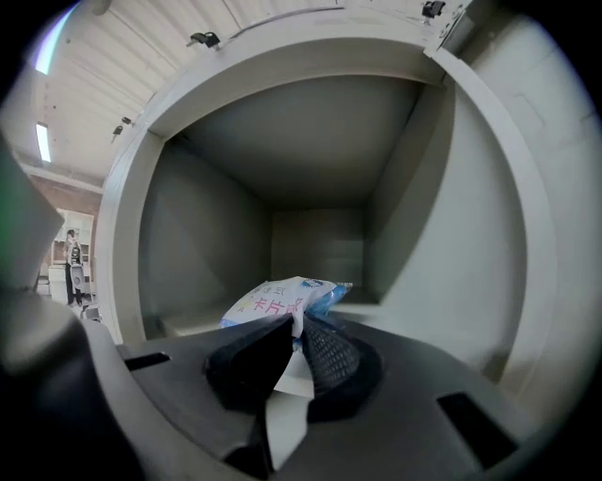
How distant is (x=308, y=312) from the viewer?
0.362ft

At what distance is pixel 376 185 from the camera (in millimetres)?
256

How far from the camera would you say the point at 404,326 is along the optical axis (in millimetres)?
131

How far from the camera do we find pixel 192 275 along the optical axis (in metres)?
0.185

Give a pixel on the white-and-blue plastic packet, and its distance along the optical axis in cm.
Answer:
(277, 302), 12.8 cm

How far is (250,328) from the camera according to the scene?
7.6 cm

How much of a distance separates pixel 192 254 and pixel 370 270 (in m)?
0.356

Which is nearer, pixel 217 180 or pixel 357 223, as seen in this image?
pixel 217 180

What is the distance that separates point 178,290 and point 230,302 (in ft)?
0.396

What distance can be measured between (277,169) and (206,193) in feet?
0.407

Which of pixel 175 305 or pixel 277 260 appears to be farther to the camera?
pixel 277 260

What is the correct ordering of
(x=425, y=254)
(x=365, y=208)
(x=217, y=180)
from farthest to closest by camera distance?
(x=365, y=208) > (x=217, y=180) > (x=425, y=254)

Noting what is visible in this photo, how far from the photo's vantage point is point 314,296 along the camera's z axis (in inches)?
4.76

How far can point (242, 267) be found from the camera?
0.314 m

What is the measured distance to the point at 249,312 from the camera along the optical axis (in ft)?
0.419

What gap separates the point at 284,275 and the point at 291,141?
0.379 m

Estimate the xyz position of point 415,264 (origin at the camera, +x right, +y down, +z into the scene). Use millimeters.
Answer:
(122, 25, 127)

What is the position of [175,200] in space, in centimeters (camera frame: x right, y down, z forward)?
(-17.1, -5.6, 15.3)
